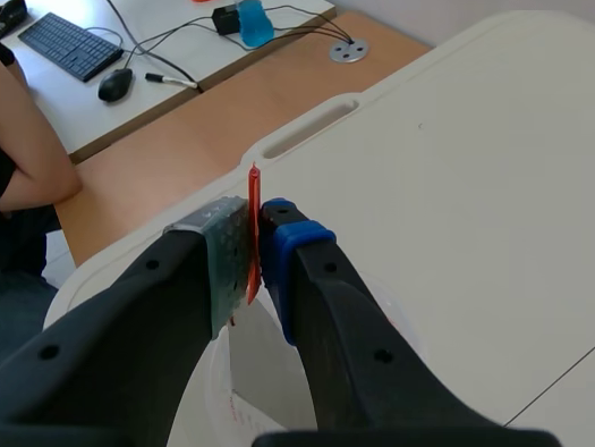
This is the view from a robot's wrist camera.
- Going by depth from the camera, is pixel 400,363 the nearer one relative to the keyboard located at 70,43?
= yes
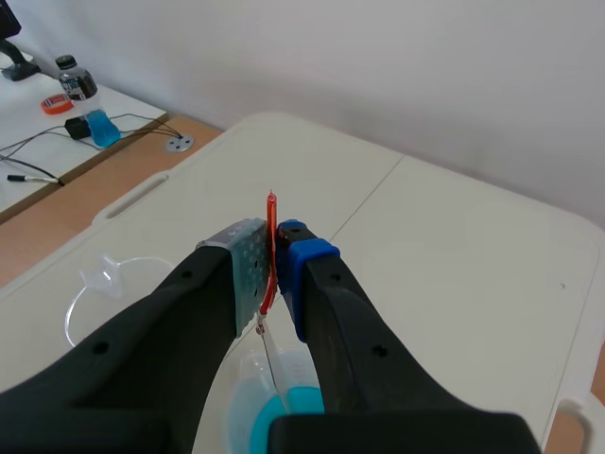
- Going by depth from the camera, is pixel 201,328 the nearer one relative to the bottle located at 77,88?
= yes
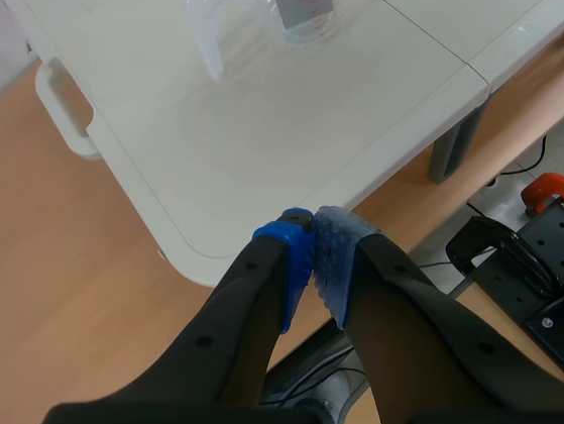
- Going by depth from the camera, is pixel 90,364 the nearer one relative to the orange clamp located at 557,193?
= no
